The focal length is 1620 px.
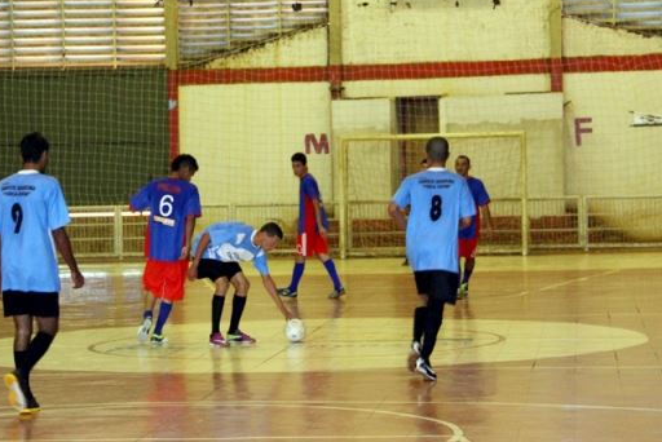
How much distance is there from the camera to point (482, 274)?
28.3m

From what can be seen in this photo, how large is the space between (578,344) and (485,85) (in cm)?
2124

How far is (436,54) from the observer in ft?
122

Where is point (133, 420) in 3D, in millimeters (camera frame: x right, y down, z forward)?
(-1431, 1450, 11689)

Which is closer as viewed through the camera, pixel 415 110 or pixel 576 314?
pixel 576 314

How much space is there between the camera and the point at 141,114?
125 ft

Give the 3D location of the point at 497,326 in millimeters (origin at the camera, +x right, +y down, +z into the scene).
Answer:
(1902, 1207, 18545)

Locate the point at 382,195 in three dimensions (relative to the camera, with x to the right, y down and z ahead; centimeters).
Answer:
(115, -57, 3651)

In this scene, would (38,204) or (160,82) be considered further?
(160,82)

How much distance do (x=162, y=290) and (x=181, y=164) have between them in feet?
4.36

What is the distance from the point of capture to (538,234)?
119 ft

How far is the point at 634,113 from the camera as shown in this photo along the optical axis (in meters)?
36.9

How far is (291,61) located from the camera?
123 feet

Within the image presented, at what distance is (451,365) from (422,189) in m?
1.84

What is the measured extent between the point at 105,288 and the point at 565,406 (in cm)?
1562

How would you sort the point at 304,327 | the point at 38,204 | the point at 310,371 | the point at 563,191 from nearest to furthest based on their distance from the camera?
the point at 38,204
the point at 310,371
the point at 304,327
the point at 563,191

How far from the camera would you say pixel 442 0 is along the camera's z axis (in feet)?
122

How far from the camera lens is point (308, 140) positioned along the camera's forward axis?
37.6 meters

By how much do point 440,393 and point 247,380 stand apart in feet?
6.33

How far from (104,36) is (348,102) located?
6096mm

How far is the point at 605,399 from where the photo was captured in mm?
12211

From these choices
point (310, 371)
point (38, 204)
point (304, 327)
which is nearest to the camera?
point (38, 204)

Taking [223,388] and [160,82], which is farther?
[160,82]
